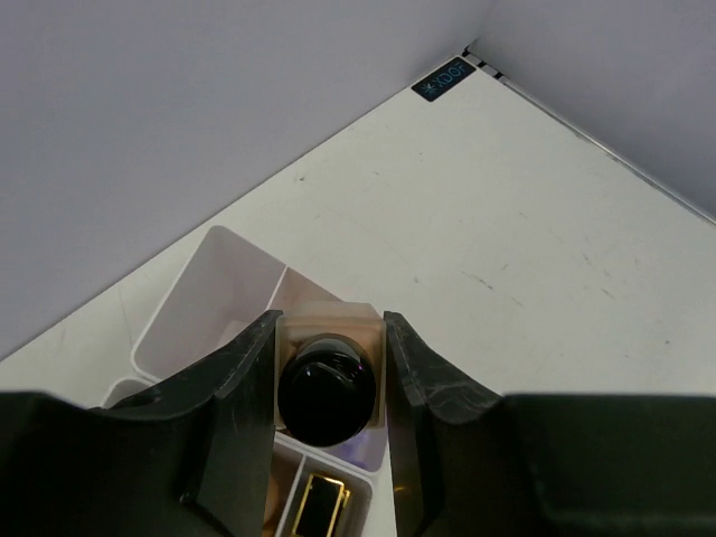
Which one is more in the foreground, pixel (427, 498) or pixel (346, 453)?
pixel (427, 498)
I'm trying to tell which is farther from the camera, pixel (531, 225) or pixel (177, 469).
pixel (531, 225)
Give an estimate of the distance between pixel (237, 497) and pixel (420, 359). I need it in centimetres. Roughly is fine. Number only.
5
What distance is pixel (420, 359) from the camera at? I need it in centimetres. Roughly is fine. Number only.
10
I'd like the distance from the camera to pixel (254, 489). I need it in centimetres. Roughly is fine. Number only.
10
Q: distance between pixel (177, 469) and pixel (531, 225)? I need it in centimetres. Roughly is fine. Number only.
47
how far between pixel (346, 453) and pixel (254, 489)
I need it in centimetres. Roughly is fine. Number only.
18
